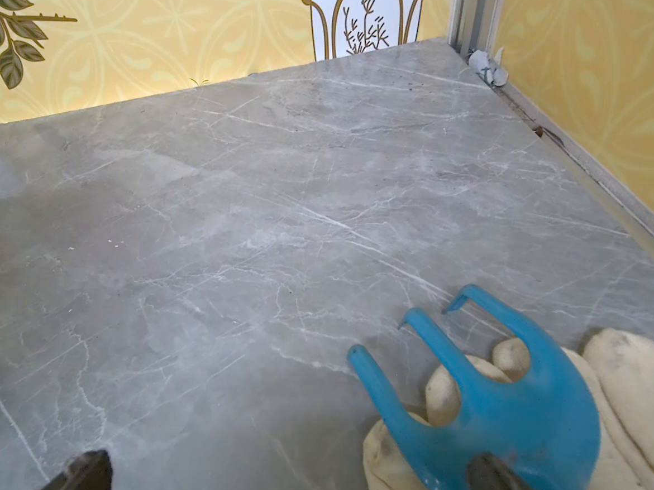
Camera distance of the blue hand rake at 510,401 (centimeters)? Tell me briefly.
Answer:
Close to 14.8 cm.
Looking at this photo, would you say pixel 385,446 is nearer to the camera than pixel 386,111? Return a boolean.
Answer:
True
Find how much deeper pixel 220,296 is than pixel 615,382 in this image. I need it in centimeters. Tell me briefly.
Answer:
5.1 cm.
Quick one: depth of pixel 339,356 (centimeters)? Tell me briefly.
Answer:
Roughly 19.1 cm from the viewpoint.
